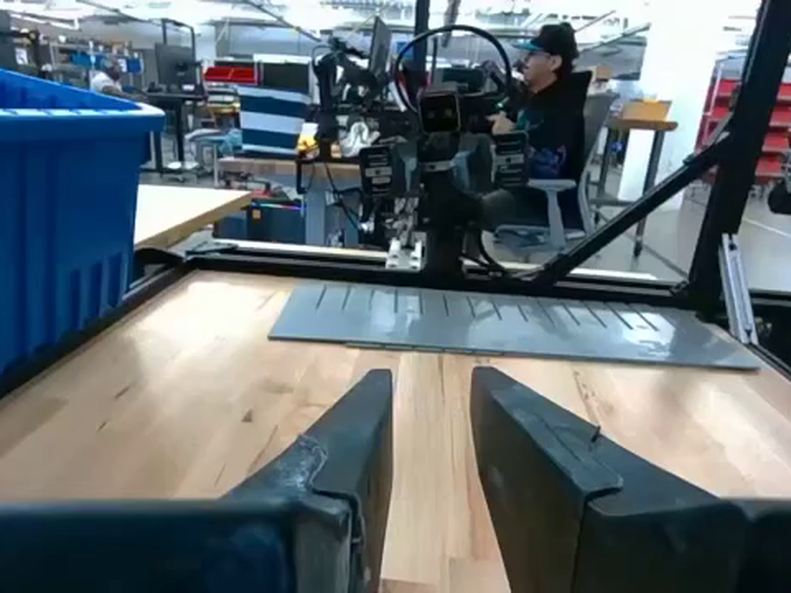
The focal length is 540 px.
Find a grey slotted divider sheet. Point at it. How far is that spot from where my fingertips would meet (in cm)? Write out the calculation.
Where the fingertips would meet: pixel (439, 395), depth ≈ 11.0 cm
Grey slotted divider sheet: pixel (350, 313), depth ≈ 65.4 cm
Ahead = object depth - fingertip depth = 65.4 - 11.0 = 54.4 cm
Right of the fingertips ≈ -5.8 cm
Down from the fingertips ≈ -0.4 cm
Total distance = sqrt(ahead^2 + right^2 + down^2) = sqrt(54.4^2 + (-5.8)^2 + (-0.4)^2) = 54.7 cm
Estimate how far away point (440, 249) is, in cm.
75.9
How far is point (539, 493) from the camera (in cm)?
7.1
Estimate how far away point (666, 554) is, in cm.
4.5
